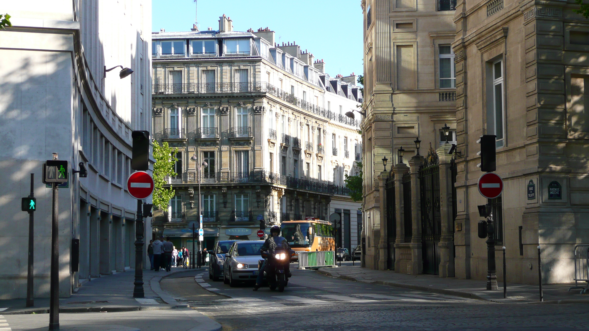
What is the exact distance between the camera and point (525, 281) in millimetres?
18547

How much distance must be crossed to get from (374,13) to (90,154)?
16.6 meters

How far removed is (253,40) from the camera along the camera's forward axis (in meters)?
70.1

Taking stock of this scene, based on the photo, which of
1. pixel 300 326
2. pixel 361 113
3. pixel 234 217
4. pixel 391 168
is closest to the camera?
pixel 300 326

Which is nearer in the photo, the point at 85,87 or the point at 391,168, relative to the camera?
the point at 85,87

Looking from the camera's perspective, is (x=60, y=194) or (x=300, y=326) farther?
(x=60, y=194)

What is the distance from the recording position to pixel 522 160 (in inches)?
758

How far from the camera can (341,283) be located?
2275 centimetres

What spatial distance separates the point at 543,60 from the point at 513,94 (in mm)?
1534

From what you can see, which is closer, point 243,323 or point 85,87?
point 243,323

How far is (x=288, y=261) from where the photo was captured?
1878 centimetres

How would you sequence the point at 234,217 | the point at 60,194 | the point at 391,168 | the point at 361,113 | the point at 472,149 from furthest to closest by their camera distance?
the point at 234,217 > the point at 361,113 > the point at 391,168 > the point at 472,149 > the point at 60,194

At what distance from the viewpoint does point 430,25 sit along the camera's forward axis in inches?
1406

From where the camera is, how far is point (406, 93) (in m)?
35.8

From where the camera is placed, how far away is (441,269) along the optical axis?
2388 centimetres

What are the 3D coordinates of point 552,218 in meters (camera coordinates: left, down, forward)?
(-6.17, 1.26, 18.14)

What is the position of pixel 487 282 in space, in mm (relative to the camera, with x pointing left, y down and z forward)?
(-4319, 2618, 16984)

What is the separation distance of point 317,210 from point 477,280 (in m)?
58.6

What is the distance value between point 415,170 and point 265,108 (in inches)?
1700

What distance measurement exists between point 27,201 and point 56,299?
17.0ft

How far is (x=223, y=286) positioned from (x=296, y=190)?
52.4 meters

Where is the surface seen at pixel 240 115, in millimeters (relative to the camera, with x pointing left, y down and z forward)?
(4889, -4599, 69375)

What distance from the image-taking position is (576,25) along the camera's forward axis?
19.0 m
